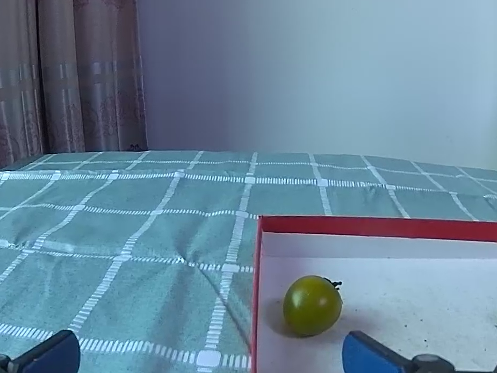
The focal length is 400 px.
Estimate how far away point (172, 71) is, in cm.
123.4
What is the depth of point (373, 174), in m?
0.541
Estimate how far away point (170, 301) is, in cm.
27.1
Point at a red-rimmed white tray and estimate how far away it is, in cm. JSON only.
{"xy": [424, 285], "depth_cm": 27.3}
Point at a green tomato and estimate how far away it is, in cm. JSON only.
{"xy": [314, 302], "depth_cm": 22.2}
